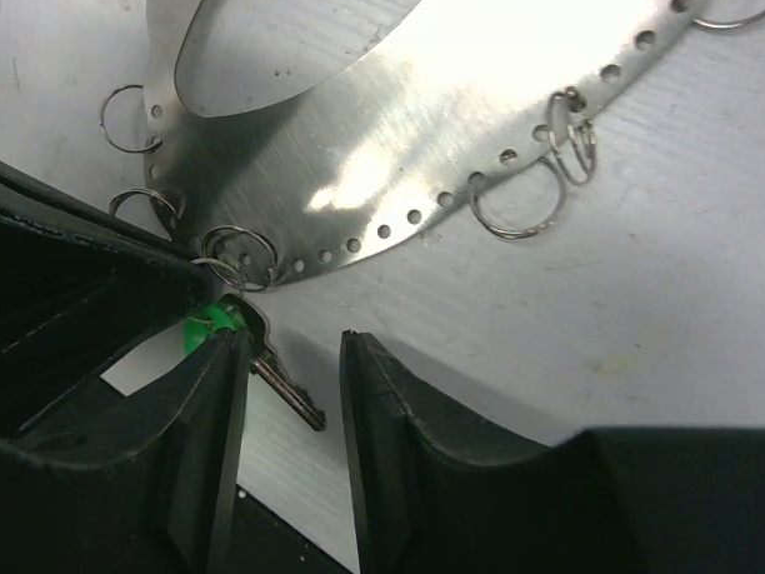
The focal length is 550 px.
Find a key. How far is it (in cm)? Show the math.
Position in the image: (269, 367)
Edge pixels: (227, 296), (312, 428)
Size in the image = √((312 - 227)² + (428 - 296)²) = 157 px
True size ≈ 5.1 cm
Depth = focal length × true size / size in the image = 550 × 5.1 / 157 = 17.9 cm
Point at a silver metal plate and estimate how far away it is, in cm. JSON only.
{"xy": [331, 170], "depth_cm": 16.0}
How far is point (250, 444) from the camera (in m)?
0.18
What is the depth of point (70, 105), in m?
0.20
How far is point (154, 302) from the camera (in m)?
0.16
